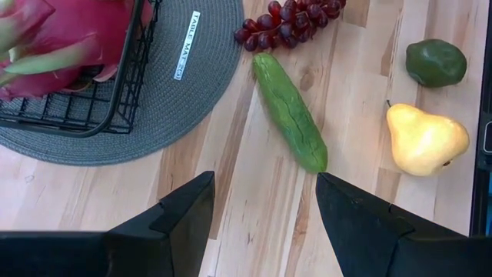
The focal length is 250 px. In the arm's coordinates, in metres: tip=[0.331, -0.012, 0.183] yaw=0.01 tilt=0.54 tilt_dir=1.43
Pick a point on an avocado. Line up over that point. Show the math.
Avocado: pixel (436, 60)
Where the gripper would land: (242, 186)
Offset right in the image ~ 0.234 m
Offset up in the image ~ 0.150 m
Image right, in the arm's axes = (cos(yaw), sin(yaw)) = (cos(0.01), sin(0.01)) = (1.000, 0.010)
Image up, in the arm's axes = (-sin(yaw), cos(yaw)) = (-0.010, 1.000)
Move = offset right * image right + offset up * image up = 0.234 * (1.000, 0.010) + 0.150 * (-0.010, 1.000) = (0.233, 0.152) m
New position = tip + move = (0.331, -0.012) + (0.233, 0.152) = (0.564, 0.140) m
Length of the move = sqrt(0.233**2 + 0.152**2) = 0.278 m
Lined up to begin with (within 0.02 m)? 0.278 >= 0.02, so no
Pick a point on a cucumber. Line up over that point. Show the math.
Cucumber: pixel (290, 116)
Where the gripper would land: (242, 186)
Offset right in the image ~ 0.052 m
Offset up in the image ~ 0.076 m
Image right, in the arm's axes = (cos(yaw), sin(yaw)) = (cos(0.01), sin(0.01)) = (1.000, 0.010)
Image up, in the arm's axes = (-sin(yaw), cos(yaw)) = (-0.010, 1.000)
Move = offset right * image right + offset up * image up = 0.052 * (1.000, 0.010) + 0.076 * (-0.010, 1.000) = (0.051, 0.077) m
New position = tip + move = (0.331, -0.012) + (0.051, 0.077) = (0.382, 0.065) m
Length of the move = sqrt(0.051**2 + 0.077**2) = 0.092 m
Lined up to begin with (within 0.02 m)? 0.092 >= 0.02, so no
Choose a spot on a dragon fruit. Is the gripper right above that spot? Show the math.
Dragon fruit: pixel (64, 35)
Where the gripper would land: (242, 186)
Offset right in the image ~ -0.140 m
Offset up in the image ~ 0.109 m
Image right, in the arm's axes = (cos(yaw), sin(yaw)) = (cos(0.01), sin(0.01)) = (1.000, 0.010)
Image up, in the arm's axes = (-sin(yaw), cos(yaw)) = (-0.010, 1.000)
Move = offset right * image right + offset up * image up = -0.140 * (1.000, 0.010) + 0.109 * (-0.010, 1.000) = (-0.141, 0.108) m
New position = tip + move = (0.331, -0.012) + (-0.141, 0.108) = (0.190, 0.096) m
Length of the move = sqrt((-0.141)**2 + 0.108**2) = 0.178 m
Lined up (within 0.02 m)? 0.178 >= 0.02, so no
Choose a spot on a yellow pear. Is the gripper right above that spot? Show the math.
Yellow pear: pixel (429, 137)
Where the gripper would land: (242, 186)
Offset right in the image ~ 0.196 m
Offset up in the image ~ 0.050 m
Image right, in the arm's axes = (cos(yaw), sin(yaw)) = (cos(0.01), sin(0.01)) = (1.000, 0.010)
Image up, in the arm's axes = (-sin(yaw), cos(yaw)) = (-0.010, 1.000)
Move = offset right * image right + offset up * image up = 0.196 * (1.000, 0.010) + 0.050 * (-0.010, 1.000) = (0.196, 0.052) m
New position = tip + move = (0.331, -0.012) + (0.196, 0.052) = (0.527, 0.040) m
Length of the move = sqrt(0.196**2 + 0.052**2) = 0.203 m
Lined up (within 0.02 m)? 0.203 >= 0.02, so no
